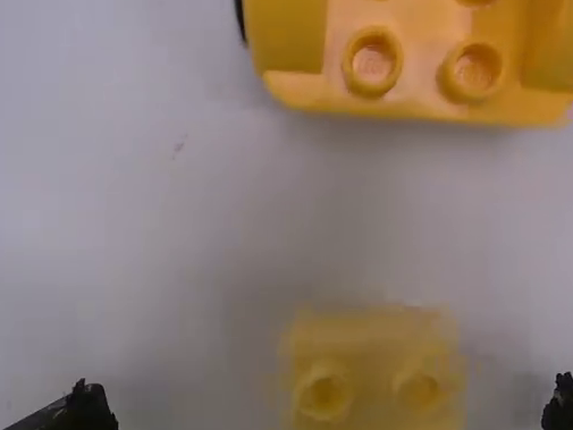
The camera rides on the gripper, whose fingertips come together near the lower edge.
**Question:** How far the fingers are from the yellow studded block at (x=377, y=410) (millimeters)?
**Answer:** about 15 mm

